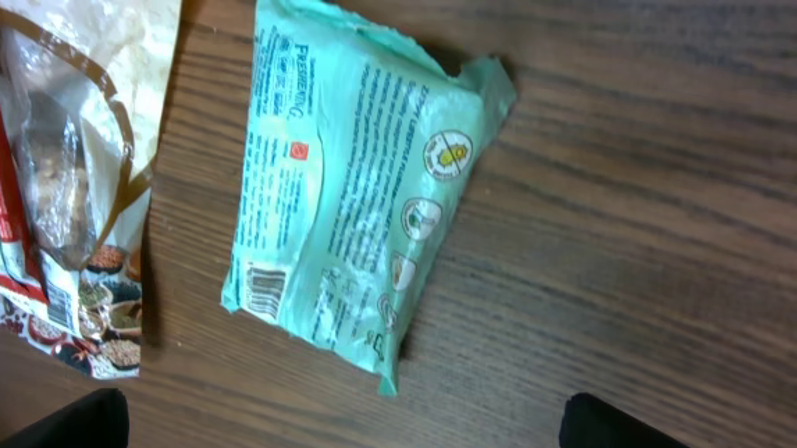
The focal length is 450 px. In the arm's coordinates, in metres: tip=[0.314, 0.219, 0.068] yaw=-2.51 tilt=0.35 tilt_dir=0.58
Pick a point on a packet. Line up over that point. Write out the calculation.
Packet: at (372, 130)
Spot straight below the gripper: (404, 304)
Offset right in the image ≈ -0.010 m
Offset up in the image ≈ 0.051 m
Image right, in the arm's axes = (cos(yaw), sin(yaw)) = (cos(-2.51), sin(-2.51)) = (-0.807, -0.590)
Image up, in the arm's axes = (-sin(yaw), cos(yaw)) = (0.590, -0.807)
Move = offset right × image right + offset up × image up = -0.010 × (-0.807, -0.590) + 0.051 × (0.590, -0.807) = (0.038, -0.035) m
New position = tip + move = (0.314, 0.219) + (0.038, -0.035) = (0.352, 0.184) m
Distance to move = √(0.038² + (-0.035)²) = 0.052 m
Already lined up (within 0.02 m)? 0.052 ≥ 0.02, so no
